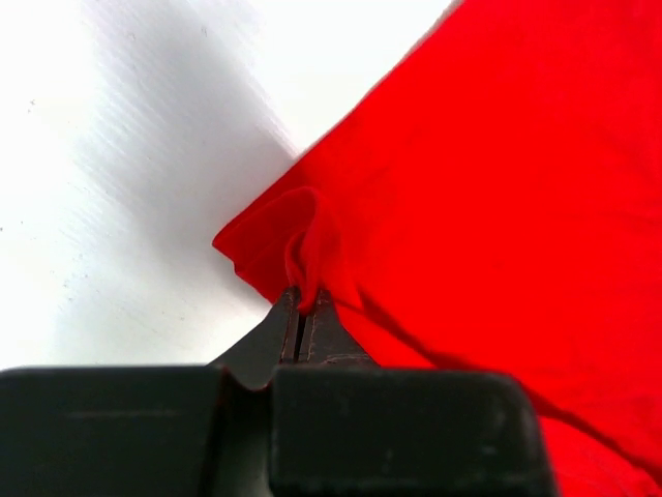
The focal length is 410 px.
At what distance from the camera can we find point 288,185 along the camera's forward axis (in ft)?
0.593

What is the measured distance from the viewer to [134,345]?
22.6 centimetres

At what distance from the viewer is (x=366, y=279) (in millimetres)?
210

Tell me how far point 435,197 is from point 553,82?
0.070 m

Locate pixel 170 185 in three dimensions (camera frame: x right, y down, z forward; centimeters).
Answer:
(-6.7, -2.9, 17.7)

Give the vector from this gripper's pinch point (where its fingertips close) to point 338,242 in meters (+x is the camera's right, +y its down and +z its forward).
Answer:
(0.013, -0.021, 0.045)

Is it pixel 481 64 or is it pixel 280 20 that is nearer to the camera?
pixel 280 20

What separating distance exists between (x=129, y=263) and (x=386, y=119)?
138mm

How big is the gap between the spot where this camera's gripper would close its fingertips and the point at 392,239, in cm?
7.0

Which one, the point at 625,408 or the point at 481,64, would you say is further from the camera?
the point at 625,408

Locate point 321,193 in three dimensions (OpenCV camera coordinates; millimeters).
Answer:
(-1, -27, 183)

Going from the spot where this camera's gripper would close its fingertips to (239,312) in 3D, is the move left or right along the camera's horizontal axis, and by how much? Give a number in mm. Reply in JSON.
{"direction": "left", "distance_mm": 40}

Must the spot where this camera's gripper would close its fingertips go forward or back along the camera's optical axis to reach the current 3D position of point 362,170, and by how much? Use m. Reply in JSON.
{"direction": "forward", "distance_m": 0.033}

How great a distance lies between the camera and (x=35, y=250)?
0.189 metres

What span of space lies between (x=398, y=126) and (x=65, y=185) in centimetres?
14.6

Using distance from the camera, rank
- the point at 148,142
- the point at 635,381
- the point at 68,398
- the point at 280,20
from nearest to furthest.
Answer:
1. the point at 68,398
2. the point at 280,20
3. the point at 148,142
4. the point at 635,381

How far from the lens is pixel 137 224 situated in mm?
186

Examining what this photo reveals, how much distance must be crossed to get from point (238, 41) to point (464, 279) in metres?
0.160

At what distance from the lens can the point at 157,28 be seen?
14.4cm

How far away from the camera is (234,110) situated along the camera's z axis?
16.2cm

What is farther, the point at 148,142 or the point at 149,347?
the point at 149,347

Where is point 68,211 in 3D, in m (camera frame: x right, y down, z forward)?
(-0.114, -0.018, 0.180)

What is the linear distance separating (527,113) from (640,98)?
0.053 metres

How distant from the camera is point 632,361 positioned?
265mm

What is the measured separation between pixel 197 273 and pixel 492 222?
152 mm

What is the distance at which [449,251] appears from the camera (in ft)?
0.692

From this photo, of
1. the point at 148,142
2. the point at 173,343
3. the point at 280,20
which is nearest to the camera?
the point at 280,20
